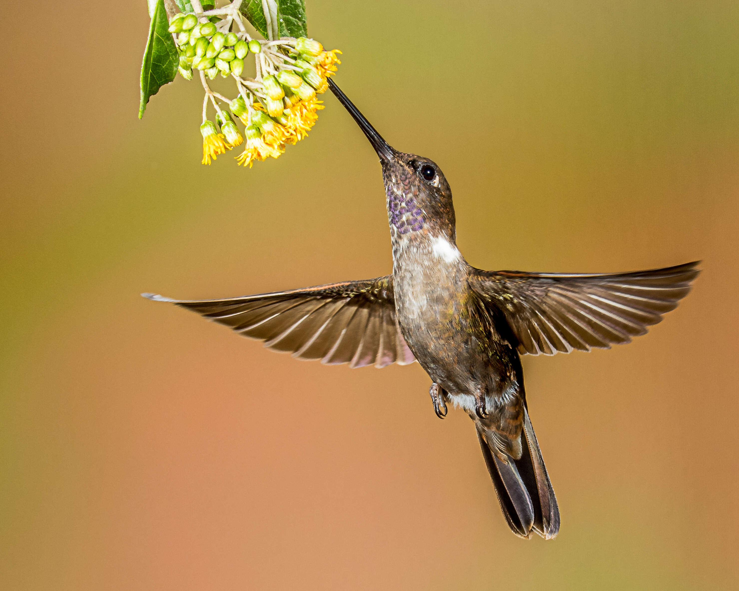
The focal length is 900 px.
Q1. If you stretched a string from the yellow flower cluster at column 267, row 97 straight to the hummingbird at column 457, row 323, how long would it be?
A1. 7.4 cm

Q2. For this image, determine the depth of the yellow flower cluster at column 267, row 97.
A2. 19.5 cm

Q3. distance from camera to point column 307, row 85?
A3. 19.7 cm

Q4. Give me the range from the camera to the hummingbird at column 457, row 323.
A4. 22.8 cm

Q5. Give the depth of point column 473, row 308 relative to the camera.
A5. 23.1 cm

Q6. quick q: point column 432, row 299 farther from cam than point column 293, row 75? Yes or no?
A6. yes

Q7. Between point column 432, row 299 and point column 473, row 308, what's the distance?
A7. 1.2 cm

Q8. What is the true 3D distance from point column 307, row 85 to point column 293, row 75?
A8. 0.4 cm

